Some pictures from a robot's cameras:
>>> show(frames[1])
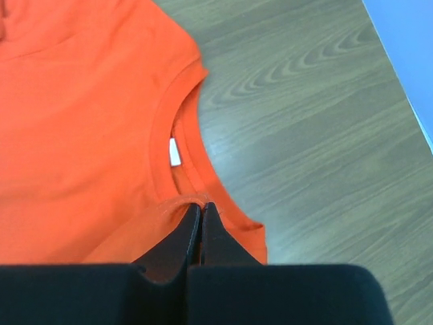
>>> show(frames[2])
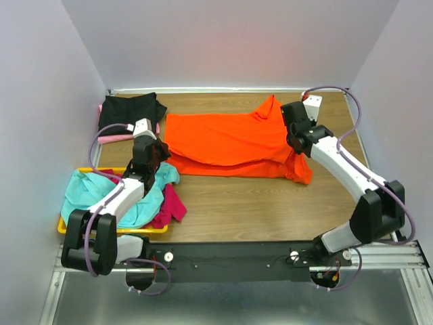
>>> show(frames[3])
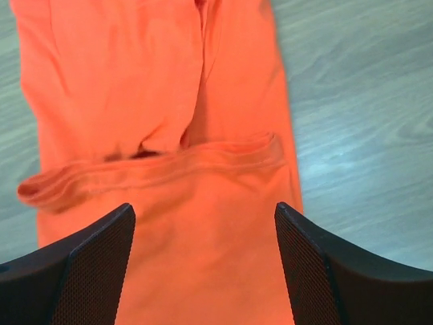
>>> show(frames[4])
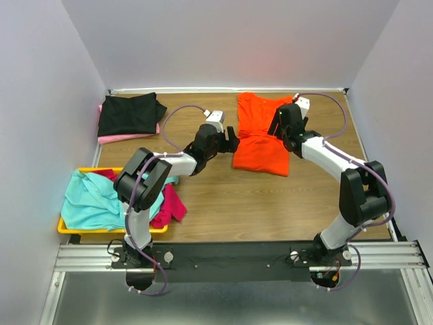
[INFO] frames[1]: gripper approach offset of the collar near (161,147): 13 cm
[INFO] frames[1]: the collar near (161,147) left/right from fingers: Left 5 cm
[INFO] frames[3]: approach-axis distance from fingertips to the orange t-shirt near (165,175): 7 cm
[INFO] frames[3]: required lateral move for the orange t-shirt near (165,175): Left
